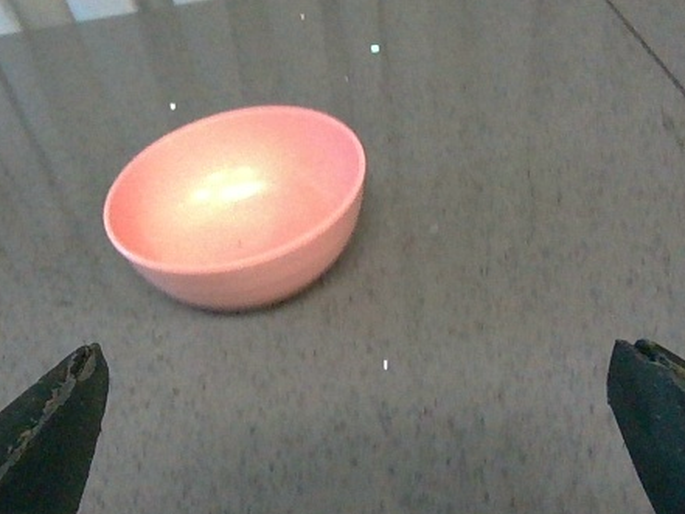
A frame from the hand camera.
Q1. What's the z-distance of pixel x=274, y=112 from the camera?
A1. About 357 mm

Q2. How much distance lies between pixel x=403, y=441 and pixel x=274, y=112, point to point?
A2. About 199 mm

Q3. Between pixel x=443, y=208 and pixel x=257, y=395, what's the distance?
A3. About 152 mm

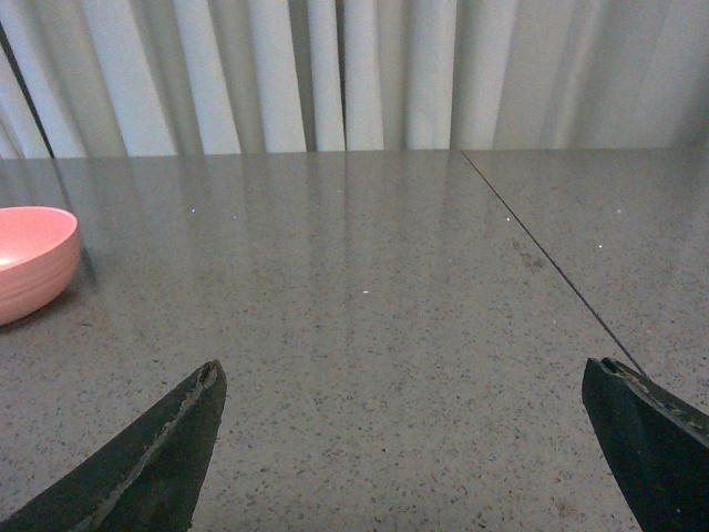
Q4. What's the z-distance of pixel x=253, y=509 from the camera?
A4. About 199 mm

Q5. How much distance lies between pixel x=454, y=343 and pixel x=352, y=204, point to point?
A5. About 267 mm

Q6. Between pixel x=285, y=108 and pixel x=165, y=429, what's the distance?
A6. About 679 mm

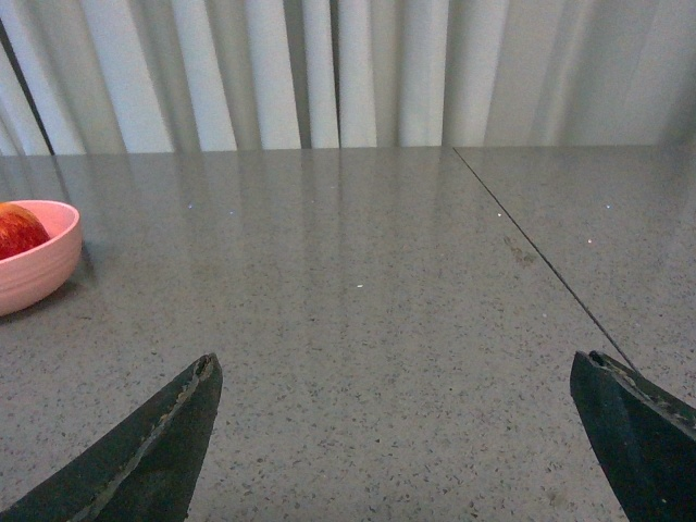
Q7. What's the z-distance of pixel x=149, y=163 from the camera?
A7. About 670 mm

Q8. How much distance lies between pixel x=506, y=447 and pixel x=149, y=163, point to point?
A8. About 647 mm

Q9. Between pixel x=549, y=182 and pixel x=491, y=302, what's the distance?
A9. About 314 mm

